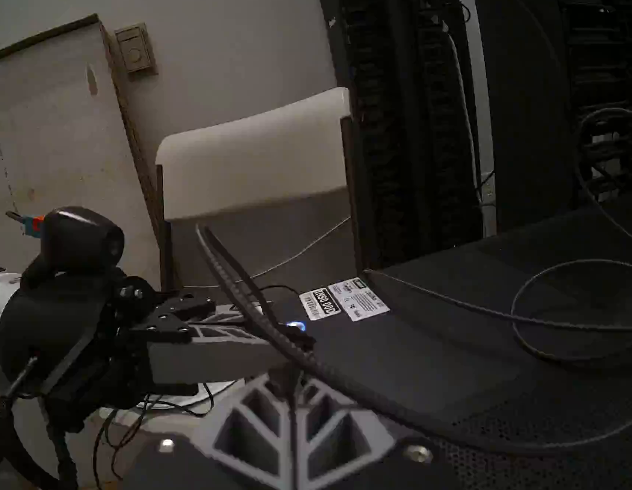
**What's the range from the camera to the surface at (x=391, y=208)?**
1089 millimetres.

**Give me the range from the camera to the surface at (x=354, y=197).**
699 millimetres.

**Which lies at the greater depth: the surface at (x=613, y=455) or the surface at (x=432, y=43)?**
The surface at (x=432, y=43).

